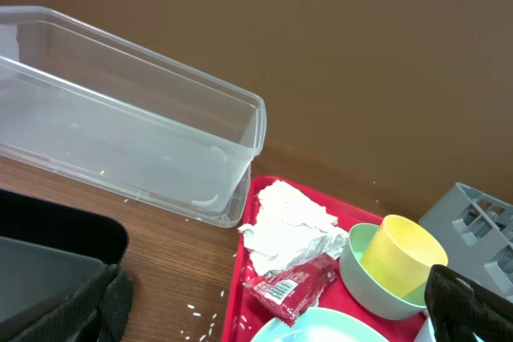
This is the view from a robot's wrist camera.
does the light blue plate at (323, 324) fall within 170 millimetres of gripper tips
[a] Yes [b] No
b
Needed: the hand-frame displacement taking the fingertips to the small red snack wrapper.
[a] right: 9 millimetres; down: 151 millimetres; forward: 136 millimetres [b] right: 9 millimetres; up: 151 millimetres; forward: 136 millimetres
a
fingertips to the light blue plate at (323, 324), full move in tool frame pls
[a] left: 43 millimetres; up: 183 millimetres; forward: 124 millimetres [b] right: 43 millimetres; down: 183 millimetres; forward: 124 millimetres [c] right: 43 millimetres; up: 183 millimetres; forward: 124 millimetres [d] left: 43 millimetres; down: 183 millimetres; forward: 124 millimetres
b
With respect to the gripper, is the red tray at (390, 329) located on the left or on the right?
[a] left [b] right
b
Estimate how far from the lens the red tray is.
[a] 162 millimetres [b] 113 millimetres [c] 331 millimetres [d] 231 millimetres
c
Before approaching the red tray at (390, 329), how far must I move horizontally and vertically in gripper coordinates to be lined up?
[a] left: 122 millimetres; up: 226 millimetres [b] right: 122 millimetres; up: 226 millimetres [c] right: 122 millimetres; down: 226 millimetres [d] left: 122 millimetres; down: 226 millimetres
c
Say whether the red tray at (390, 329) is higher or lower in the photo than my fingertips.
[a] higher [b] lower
b
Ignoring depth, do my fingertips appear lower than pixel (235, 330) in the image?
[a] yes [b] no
b
